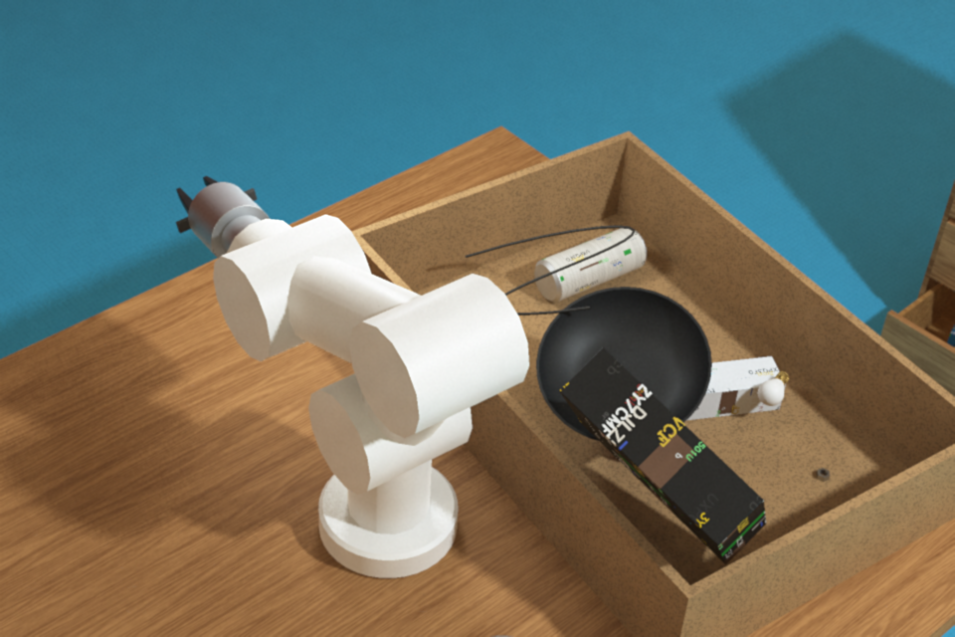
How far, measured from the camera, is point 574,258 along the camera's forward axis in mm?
1843

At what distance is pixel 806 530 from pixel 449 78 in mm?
2019

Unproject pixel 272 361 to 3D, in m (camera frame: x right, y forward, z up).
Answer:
(-0.231, 1.766, -0.049)

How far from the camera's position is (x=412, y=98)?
3.253 meters

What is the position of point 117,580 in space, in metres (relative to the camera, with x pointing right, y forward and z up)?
(-0.349, 1.525, -0.255)

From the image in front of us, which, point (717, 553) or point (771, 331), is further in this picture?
point (771, 331)

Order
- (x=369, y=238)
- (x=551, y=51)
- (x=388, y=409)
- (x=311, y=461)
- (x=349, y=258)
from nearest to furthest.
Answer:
(x=388, y=409), (x=349, y=258), (x=311, y=461), (x=369, y=238), (x=551, y=51)

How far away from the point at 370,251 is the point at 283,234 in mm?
250

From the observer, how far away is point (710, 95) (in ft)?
10.884

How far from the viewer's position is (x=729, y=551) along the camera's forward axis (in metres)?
1.471

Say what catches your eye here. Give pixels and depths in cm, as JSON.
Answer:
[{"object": "bulb", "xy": [773, 389], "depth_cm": 168.4}, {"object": "can", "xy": [592, 268], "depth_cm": 184.7}]

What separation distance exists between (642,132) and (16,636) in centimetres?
201.0

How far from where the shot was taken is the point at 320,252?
4.821 ft

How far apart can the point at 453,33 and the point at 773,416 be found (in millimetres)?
1904

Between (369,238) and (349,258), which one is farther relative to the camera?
(369,238)

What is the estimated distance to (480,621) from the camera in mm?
1510

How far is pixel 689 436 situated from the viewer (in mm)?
1396

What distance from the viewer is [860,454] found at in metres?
1.699
